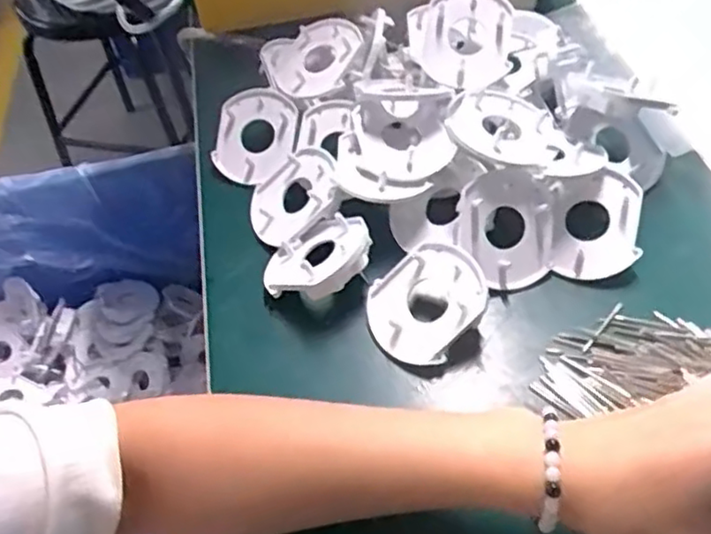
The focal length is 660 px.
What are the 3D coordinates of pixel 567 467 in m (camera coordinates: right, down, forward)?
(0.082, 0.077, 0.255)

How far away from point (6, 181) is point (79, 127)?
130.8cm

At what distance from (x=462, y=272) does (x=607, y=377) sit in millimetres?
96

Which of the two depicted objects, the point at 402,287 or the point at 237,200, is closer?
the point at 402,287

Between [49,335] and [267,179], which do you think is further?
[49,335]

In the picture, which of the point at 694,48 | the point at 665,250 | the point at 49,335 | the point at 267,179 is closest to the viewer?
the point at 665,250

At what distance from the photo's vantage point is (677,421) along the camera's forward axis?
0.26 meters

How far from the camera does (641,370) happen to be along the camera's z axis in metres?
0.36

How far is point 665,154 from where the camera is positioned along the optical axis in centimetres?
45.1

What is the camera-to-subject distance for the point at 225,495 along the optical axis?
0.29m

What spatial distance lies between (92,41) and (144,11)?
62.4 cm

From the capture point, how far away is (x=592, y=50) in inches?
21.27

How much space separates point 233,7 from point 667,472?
55.7cm

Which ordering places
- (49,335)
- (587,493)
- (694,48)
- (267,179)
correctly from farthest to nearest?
1. (49,335)
2. (694,48)
3. (267,179)
4. (587,493)

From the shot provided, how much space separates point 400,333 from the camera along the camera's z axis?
37.7 cm

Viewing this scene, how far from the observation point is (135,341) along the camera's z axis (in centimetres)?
81.9

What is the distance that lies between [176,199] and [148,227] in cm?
5.2

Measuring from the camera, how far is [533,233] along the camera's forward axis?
0.40 metres

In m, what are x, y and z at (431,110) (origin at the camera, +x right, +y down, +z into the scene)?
(0.050, -0.102, 0.432)

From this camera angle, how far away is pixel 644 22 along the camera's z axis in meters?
0.53

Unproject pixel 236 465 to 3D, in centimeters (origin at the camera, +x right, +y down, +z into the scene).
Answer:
(-5.2, 8.6, 28.7)

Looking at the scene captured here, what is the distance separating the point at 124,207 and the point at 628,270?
22.48 inches

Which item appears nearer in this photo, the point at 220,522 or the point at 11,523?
the point at 11,523
